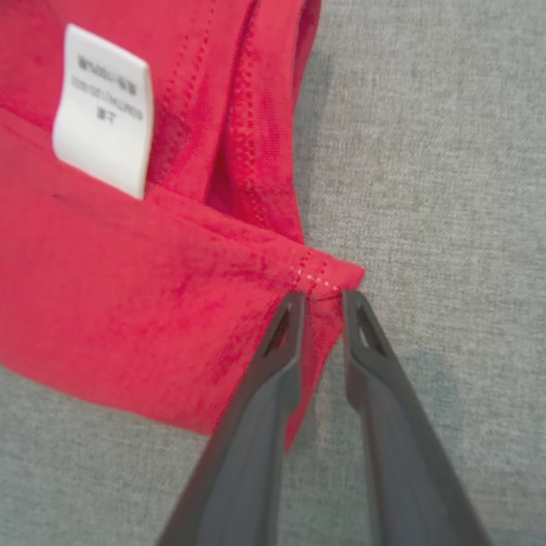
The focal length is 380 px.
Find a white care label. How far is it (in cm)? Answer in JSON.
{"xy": [105, 112], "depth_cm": 8.5}
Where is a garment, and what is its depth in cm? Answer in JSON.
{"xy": [112, 290], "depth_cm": 10.3}
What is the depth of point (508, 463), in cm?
10.0
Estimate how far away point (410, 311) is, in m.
0.108
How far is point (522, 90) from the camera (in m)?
0.115
